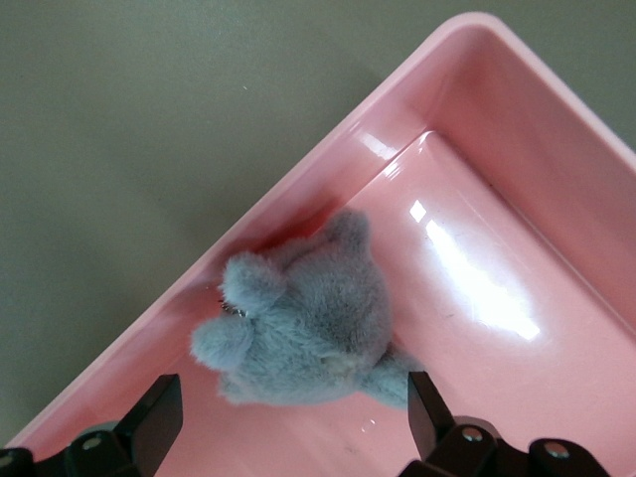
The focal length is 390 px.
Input: Which is nearest the camera out of the pink bin @ 497,230 and the grey plush toy @ 308,323?
Output: The grey plush toy.
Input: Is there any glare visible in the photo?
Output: Yes, bright light reflects off the shiny bottom of the container.
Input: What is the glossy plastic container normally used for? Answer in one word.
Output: Storage
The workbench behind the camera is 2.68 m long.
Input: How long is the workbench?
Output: The workbench is 2.68 m long.
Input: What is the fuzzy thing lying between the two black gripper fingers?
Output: It is a small plush toy.
